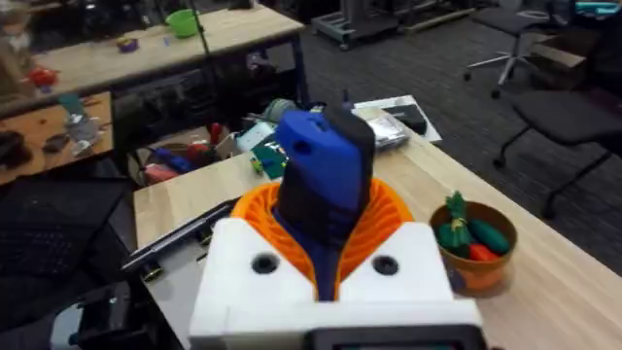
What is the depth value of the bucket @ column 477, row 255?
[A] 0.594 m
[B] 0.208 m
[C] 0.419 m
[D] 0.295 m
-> [A]
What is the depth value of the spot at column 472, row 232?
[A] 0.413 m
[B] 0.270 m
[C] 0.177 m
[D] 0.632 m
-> [D]
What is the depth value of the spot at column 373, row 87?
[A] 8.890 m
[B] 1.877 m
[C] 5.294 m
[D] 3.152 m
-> [D]
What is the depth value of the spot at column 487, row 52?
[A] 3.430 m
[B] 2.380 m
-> [A]
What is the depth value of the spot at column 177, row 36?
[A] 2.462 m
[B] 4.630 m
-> [A]
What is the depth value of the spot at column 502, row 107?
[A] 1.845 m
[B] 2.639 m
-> [B]
